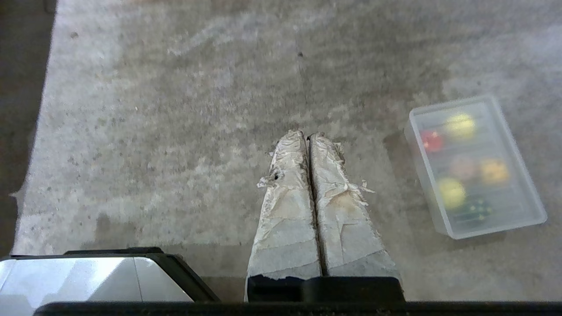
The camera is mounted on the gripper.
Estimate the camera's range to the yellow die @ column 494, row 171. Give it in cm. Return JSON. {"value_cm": 57.0}
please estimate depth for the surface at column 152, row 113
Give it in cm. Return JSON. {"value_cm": 73.1}
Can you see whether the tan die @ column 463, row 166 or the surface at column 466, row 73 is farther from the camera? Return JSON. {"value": "surface at column 466, row 73"}
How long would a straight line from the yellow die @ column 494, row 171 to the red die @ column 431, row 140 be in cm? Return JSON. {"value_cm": 13.5}
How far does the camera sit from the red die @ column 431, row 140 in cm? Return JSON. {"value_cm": 59.2}
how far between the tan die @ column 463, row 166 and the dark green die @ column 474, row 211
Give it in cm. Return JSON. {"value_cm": 9.1}
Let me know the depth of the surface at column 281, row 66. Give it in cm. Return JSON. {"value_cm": 73.3}
